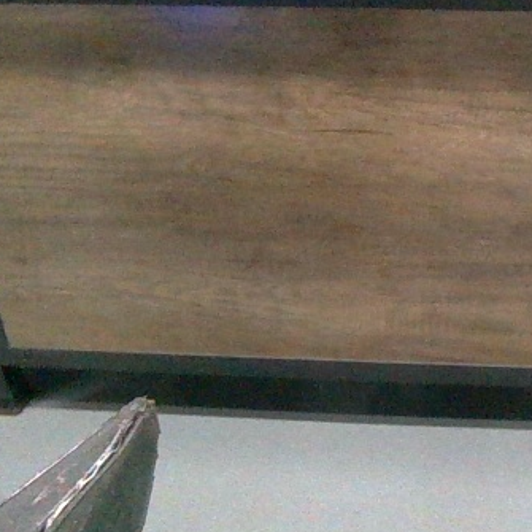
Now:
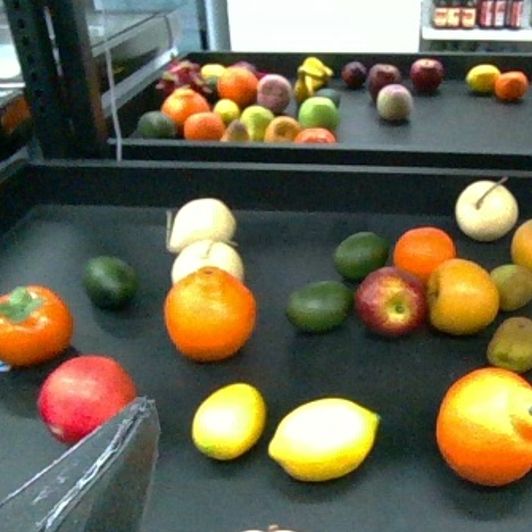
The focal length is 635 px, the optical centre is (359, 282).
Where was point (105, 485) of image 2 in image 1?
on the gripper
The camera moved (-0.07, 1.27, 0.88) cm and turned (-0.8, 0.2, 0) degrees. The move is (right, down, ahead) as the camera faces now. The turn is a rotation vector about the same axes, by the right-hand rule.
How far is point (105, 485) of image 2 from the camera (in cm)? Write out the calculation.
In image 1: it moves with the camera, so can't triangulate
Depth: about 8.2 cm
